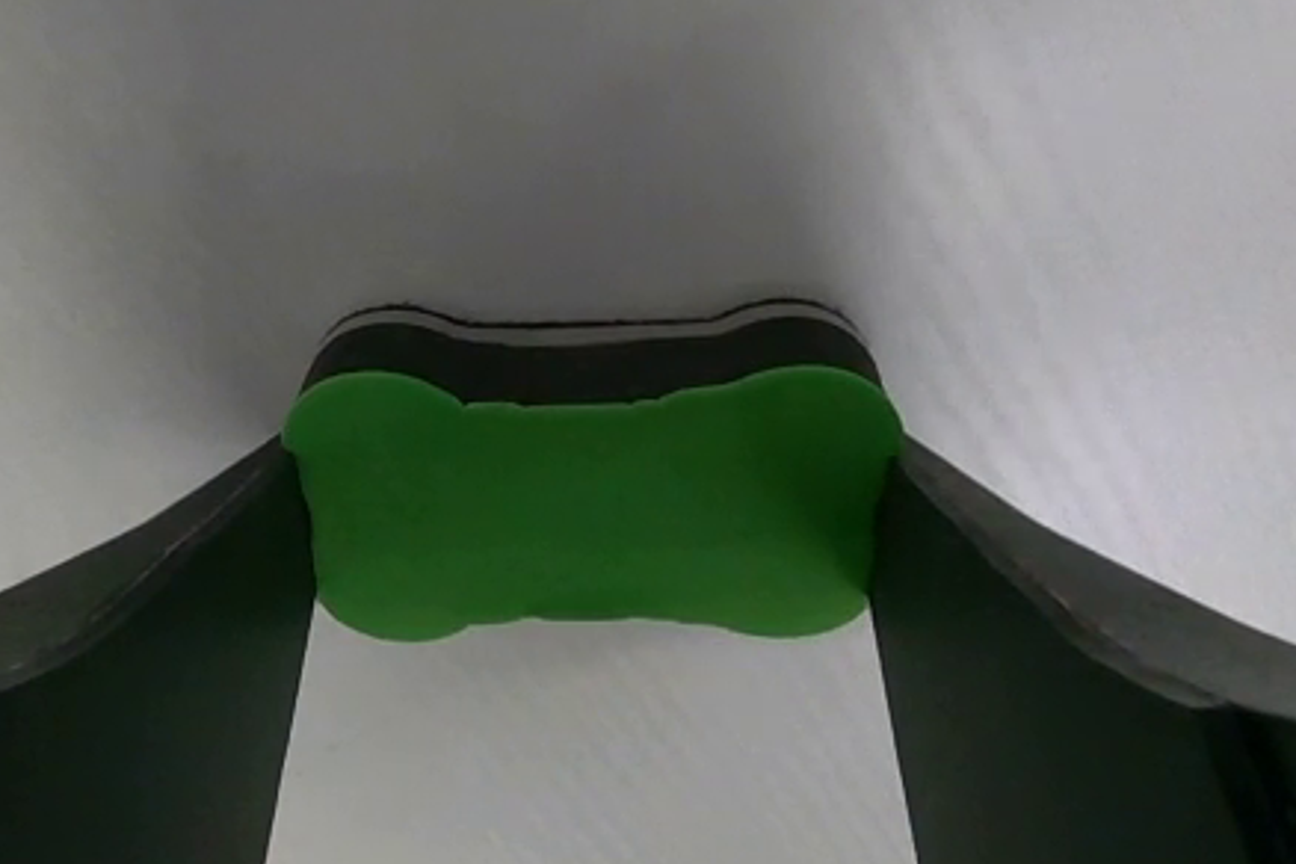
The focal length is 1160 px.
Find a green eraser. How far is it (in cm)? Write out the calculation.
Position in the image: (501, 474)
Opposite edges: (590, 328), (593, 621)
Size in pixels = √((593 - 590)² + (621 - 328)²) = 293 px
Actual size ≈ 3.7 cm
Depth = focal length · actual size / size in pixels = 1160 · 3.7 / 293 = 14.6 cm
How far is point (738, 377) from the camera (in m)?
0.136
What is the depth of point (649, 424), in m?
0.134
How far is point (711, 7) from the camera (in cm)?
12.7
